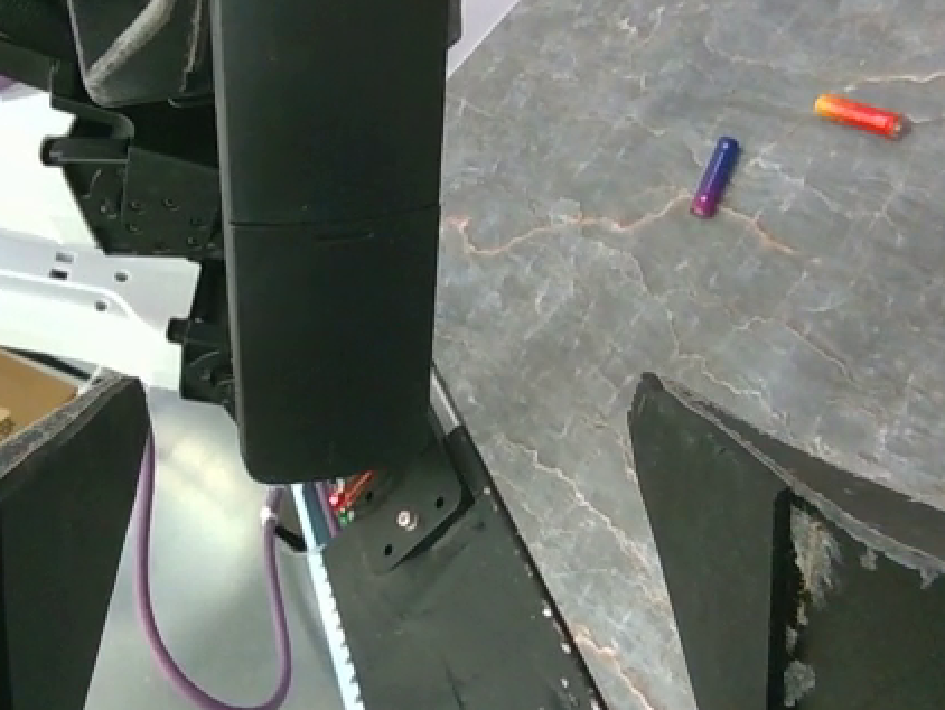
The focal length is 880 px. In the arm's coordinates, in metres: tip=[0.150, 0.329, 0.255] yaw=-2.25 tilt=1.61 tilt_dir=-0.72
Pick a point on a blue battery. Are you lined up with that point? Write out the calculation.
Blue battery: pixel (717, 175)
Where the gripper would land, going straight down: (893, 707)
Offset right in the image ≈ 0.014 m, after correcting for the viewing angle (in raw pixels, the point is left of the landing spot)
Offset up in the image ≈ 0.245 m
Image right, in the arm's axes = (cos(yaw), sin(yaw)) = (cos(-2.25), sin(-2.25)) = (-0.628, -0.778)
Image up, in the arm's axes = (-sin(yaw), cos(yaw)) = (0.778, -0.628)
Move = offset right × image right + offset up × image up = 0.014 × (-0.628, -0.778) + 0.245 × (0.778, -0.628) = (0.182, -0.165) m
Target = tip + move = (0.150, 0.329) + (0.182, -0.165) = (0.332, 0.164) m
Length of the move = √(0.182² + (-0.165)²) = 0.246 m
Lined up (within 0.02 m)? 0.246 ≥ 0.02, so no
